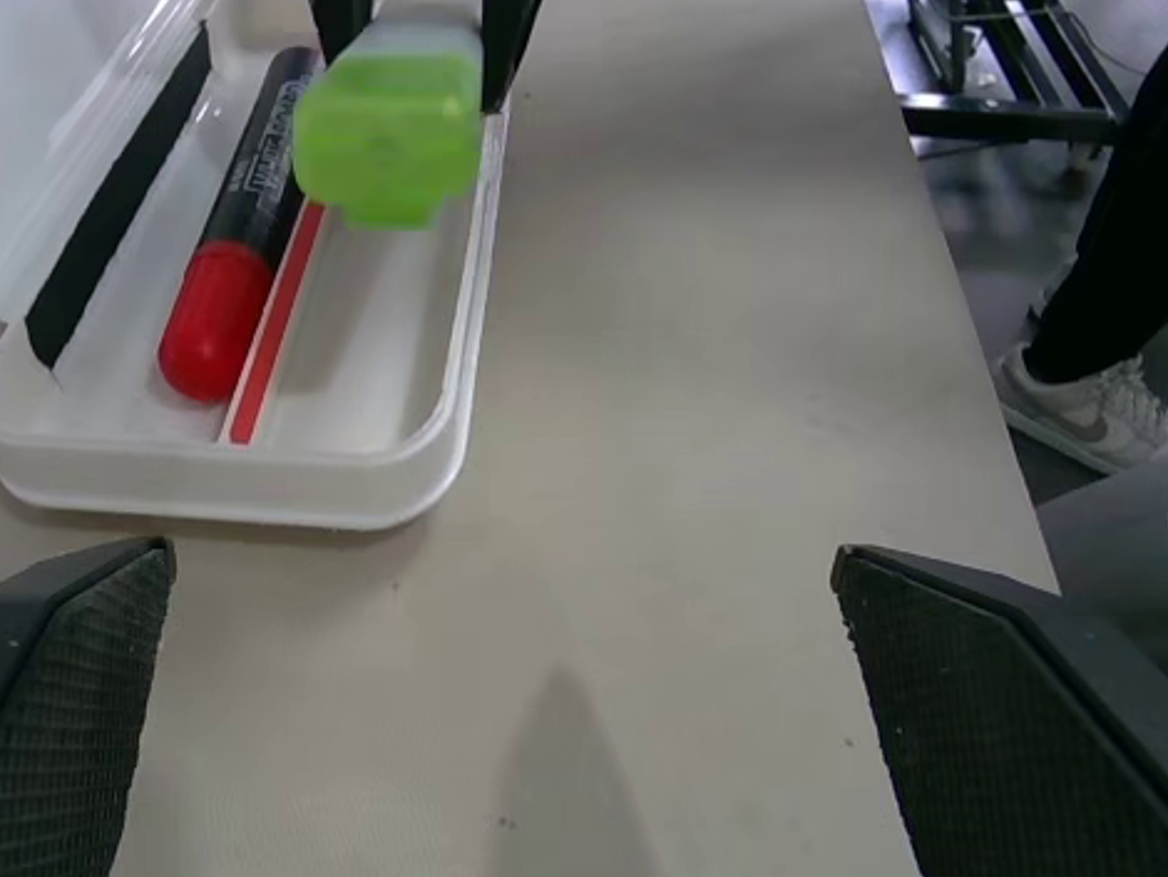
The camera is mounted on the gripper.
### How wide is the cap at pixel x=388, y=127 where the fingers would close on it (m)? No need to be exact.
0.03 meters

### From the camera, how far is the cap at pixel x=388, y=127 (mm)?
143 millimeters

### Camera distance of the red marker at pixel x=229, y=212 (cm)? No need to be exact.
19 centimeters

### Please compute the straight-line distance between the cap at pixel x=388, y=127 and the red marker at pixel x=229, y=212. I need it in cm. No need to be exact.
5 centimeters

